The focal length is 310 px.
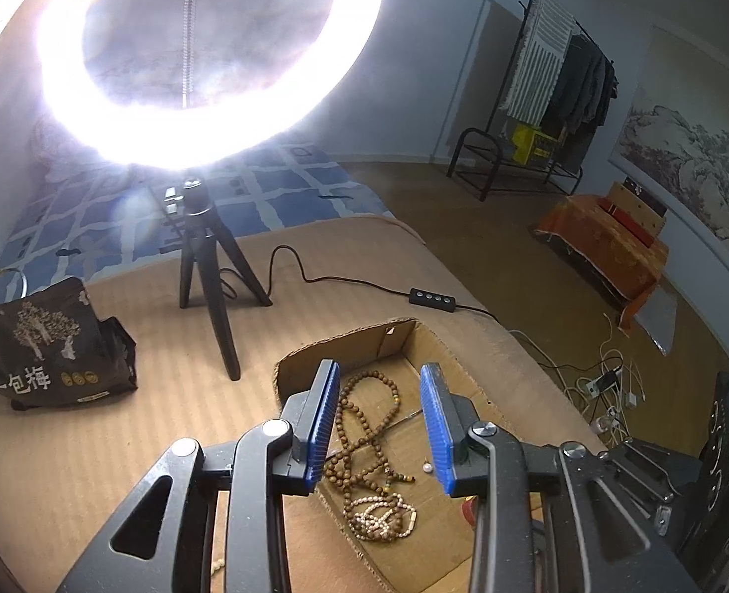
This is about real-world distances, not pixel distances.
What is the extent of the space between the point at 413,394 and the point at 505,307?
0.806m

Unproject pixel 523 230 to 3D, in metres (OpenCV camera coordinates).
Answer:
(0.867, -0.358, 1.488)

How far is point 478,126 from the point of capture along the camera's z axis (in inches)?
74.56

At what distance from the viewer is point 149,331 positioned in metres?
0.311

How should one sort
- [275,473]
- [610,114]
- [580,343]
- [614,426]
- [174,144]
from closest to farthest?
1. [275,473]
2. [174,144]
3. [614,426]
4. [580,343]
5. [610,114]

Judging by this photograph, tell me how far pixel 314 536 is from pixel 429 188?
1.680 metres

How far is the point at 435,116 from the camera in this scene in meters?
1.702

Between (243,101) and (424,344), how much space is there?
0.935 feet

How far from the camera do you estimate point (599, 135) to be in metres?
2.036

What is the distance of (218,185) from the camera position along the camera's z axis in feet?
2.009

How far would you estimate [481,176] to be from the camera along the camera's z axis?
1.965m

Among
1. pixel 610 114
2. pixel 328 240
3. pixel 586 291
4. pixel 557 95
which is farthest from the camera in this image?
pixel 610 114

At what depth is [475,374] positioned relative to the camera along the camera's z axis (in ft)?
1.187

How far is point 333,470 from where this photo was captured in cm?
24.0

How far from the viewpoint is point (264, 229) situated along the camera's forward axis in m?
0.511

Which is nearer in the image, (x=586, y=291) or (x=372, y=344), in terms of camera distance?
(x=372, y=344)

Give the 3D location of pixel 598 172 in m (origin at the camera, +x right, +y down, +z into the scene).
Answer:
(2.294, -1.223, 2.187)

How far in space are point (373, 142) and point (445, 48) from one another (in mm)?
774

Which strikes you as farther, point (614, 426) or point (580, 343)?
point (580, 343)

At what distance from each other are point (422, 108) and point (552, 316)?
1.440 meters

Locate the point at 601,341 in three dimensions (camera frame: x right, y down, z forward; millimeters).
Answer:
(948, 185, 954)

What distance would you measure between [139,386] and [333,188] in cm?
57.2

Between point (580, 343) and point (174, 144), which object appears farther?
point (580, 343)
